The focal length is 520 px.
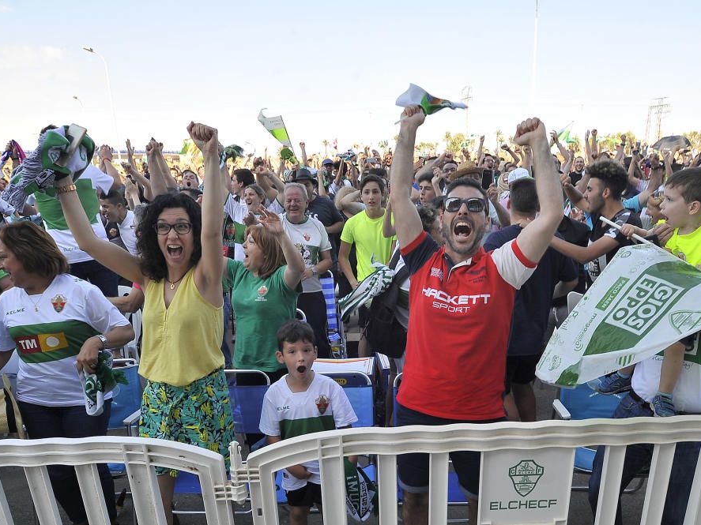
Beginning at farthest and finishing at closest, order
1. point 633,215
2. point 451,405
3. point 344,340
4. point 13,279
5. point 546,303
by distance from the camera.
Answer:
point 344,340 → point 633,215 → point 546,303 → point 13,279 → point 451,405

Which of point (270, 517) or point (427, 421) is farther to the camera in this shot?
point (427, 421)

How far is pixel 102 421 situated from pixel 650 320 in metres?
2.86

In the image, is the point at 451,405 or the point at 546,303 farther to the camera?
the point at 546,303

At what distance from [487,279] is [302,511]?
5.57 ft

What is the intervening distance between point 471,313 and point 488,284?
159 millimetres

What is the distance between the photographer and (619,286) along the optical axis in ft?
5.63

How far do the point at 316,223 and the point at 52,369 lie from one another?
3.13 metres

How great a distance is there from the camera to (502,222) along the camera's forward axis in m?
5.70

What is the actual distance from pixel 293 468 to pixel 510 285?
151cm

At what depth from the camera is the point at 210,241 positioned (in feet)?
8.10

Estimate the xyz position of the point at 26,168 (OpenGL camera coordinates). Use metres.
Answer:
(-1.47, 0.43, -2.42)

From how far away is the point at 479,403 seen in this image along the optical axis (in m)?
2.44

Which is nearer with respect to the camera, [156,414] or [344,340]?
[156,414]

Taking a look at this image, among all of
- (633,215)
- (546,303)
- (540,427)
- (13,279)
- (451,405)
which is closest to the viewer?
(540,427)

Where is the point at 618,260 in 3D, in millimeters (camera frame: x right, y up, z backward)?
(946, 8, -1833)

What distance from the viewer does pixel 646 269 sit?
1.71 metres

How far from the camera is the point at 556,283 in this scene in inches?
157

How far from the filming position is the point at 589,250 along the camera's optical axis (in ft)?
12.6

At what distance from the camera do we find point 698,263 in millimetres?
2818

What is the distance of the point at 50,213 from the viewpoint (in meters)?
5.45

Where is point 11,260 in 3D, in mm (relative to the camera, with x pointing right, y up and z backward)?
(-1871, 9, -2933)

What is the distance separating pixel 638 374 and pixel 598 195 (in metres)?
2.46
